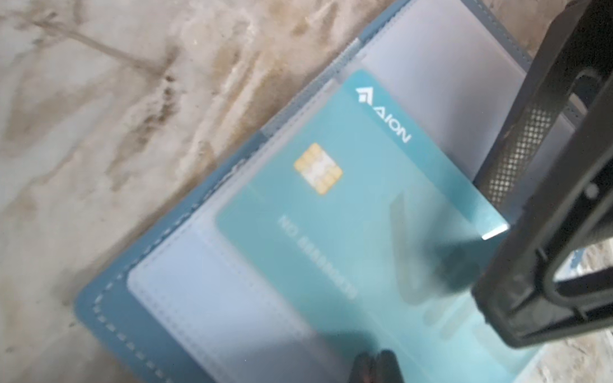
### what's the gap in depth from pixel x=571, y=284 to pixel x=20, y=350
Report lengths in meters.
Around 0.025 metres.

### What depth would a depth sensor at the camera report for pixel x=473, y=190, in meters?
Around 0.105 metres.

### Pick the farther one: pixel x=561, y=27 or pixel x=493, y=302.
Pixel x=561, y=27.

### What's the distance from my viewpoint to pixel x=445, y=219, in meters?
Around 0.105 metres.

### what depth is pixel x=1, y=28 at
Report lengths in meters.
Around 0.112 metres.

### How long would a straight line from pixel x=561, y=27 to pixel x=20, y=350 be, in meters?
Around 0.156 metres.

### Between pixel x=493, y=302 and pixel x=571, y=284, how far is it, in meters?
Around 0.018 metres.

